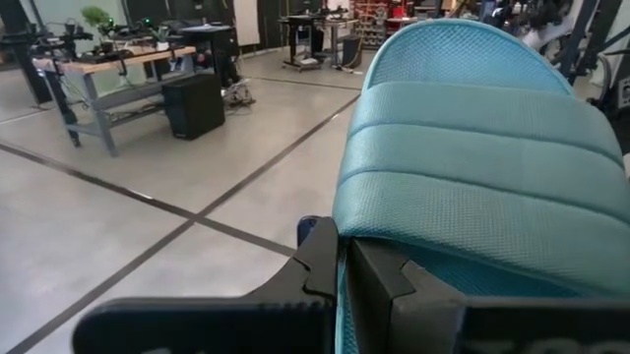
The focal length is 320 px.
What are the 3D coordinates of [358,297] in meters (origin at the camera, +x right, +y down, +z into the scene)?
(0.011, 0.031, 0.083)

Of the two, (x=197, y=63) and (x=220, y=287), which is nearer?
(x=220, y=287)

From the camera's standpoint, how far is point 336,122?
12.851 ft

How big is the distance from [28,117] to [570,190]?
226.02 inches

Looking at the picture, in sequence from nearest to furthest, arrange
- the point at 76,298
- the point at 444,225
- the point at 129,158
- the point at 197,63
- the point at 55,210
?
the point at 444,225
the point at 76,298
the point at 55,210
the point at 129,158
the point at 197,63

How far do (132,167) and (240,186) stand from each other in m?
1.144

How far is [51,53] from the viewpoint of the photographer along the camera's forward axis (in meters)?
2.906

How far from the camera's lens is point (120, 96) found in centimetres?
314.2

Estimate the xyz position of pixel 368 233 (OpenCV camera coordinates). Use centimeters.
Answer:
(1.4, 1.5, 9.0)

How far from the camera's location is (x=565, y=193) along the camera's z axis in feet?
0.311

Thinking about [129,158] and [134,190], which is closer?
[134,190]

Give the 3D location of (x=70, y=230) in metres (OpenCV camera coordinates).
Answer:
(-1.691, 0.348, 2.164)

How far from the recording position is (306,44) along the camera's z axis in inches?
245.17

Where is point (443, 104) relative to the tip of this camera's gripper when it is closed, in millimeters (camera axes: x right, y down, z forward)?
(35, -46, 3)

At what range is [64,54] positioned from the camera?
2.939 m

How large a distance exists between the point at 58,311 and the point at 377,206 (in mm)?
2107

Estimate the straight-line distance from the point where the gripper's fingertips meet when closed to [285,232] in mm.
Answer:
2060

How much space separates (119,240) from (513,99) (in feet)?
7.961

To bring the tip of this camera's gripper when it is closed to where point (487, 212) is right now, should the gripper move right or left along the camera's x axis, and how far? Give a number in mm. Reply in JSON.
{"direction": "right", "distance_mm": 40}

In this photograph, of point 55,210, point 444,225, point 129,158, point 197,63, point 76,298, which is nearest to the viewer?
point 444,225

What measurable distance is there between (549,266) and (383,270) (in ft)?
0.168

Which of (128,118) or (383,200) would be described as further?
(128,118)

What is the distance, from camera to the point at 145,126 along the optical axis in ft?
12.727

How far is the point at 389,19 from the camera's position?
6.311m

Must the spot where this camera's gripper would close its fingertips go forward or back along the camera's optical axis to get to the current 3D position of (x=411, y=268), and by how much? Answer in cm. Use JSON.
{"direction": "back", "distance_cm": 4.0}

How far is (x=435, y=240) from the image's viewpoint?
88mm

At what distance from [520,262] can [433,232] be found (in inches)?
0.94
